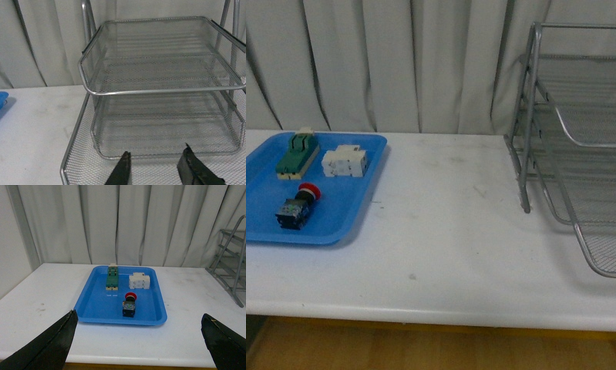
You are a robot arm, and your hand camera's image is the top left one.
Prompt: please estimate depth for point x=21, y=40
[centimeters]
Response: 60.1 cm

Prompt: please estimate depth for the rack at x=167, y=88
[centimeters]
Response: 31.8 cm

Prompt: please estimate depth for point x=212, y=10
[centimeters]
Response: 54.5 cm

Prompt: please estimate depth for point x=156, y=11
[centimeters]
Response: 55.4 cm

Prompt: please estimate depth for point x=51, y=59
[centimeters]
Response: 62.9 cm

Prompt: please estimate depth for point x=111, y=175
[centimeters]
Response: 8.0 cm

